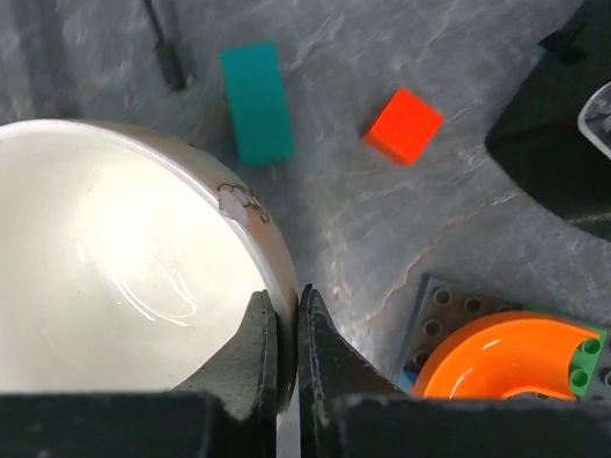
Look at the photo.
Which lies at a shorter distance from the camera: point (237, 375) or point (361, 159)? Closer: point (237, 375)
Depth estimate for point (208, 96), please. It's 24.6 cm away.
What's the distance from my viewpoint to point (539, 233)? It's about 25.6 cm away.
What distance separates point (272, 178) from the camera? About 24.9 cm.
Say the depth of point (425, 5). The camera is 24.9 cm from point (425, 5).
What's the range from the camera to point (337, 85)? It's roughly 24.9 cm from the lens.
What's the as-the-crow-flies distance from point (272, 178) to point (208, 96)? The distance is about 5.1 cm.
